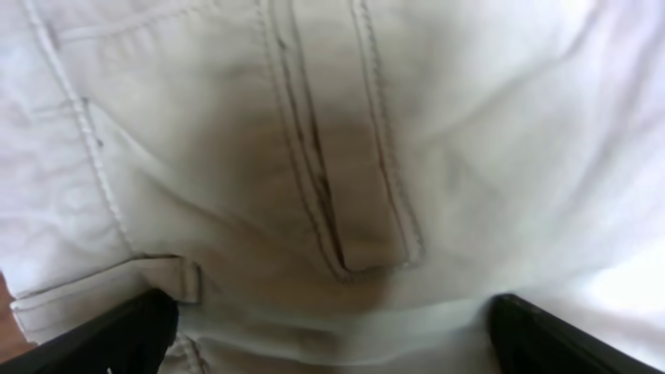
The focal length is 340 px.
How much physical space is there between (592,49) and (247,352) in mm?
129

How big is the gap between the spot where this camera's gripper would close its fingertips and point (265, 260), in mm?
23

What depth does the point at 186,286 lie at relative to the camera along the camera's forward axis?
3.82 inches

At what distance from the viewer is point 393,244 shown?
0.094 meters

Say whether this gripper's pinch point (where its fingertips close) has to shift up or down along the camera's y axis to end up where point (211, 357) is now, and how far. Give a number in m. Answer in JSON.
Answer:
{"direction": "down", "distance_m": 0.018}

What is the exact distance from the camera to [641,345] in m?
0.098

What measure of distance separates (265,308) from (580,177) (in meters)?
0.095

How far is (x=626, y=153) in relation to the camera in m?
0.091

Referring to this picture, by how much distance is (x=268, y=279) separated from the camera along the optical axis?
0.096 metres

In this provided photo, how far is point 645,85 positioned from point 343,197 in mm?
86

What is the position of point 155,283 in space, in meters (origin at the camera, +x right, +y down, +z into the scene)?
(-0.052, 0.028, 0.097)

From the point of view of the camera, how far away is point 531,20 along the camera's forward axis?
3.48 inches

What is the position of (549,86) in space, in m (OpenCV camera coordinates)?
(0.058, -0.027, 0.090)

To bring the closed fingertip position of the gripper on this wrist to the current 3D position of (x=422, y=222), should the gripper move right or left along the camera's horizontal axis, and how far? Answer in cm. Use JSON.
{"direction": "right", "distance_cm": 2.6}

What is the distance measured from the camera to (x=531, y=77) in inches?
3.54

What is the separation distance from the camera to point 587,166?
0.092 meters

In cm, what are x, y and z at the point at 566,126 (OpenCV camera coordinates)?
(6.4, -1.7, 9.1)

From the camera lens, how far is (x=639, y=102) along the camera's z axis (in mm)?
90

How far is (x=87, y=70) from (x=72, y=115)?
0.044ft

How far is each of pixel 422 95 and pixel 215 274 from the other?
7.6 cm

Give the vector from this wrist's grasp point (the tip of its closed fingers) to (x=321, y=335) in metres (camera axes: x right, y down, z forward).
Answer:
(-0.003, 0.009, 0.003)

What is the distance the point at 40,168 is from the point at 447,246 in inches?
4.60
